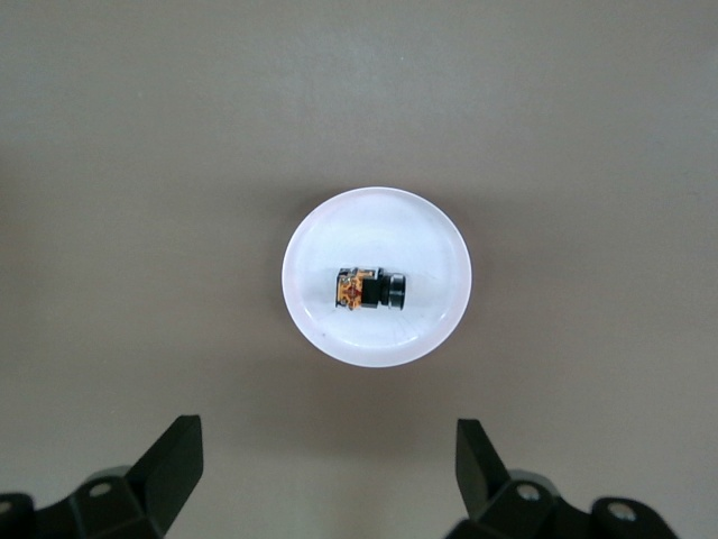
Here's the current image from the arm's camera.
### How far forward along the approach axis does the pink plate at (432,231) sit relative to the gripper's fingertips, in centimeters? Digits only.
26.5

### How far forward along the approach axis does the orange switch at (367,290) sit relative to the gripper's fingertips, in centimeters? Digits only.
25.1

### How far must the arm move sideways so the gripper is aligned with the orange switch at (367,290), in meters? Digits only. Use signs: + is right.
0.018

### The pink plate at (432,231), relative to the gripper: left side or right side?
right

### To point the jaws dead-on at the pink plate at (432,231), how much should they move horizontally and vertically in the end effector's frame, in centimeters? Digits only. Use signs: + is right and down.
8.1, -6.8

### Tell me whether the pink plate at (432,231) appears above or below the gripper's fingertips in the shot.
above

